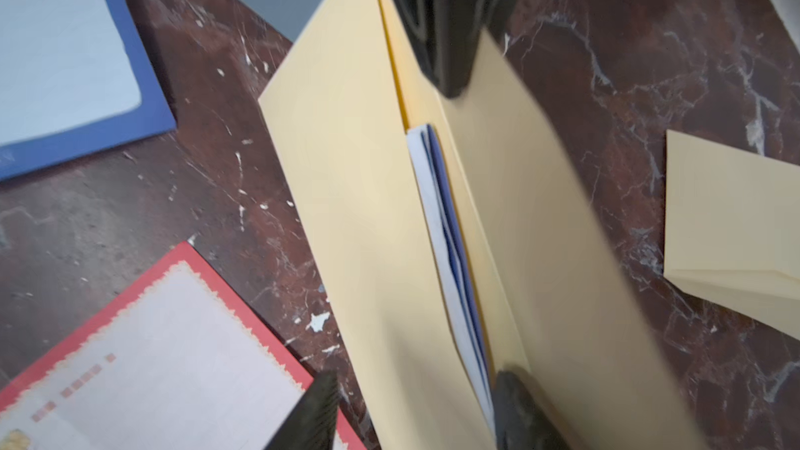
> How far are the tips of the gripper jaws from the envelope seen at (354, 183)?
2.7 in
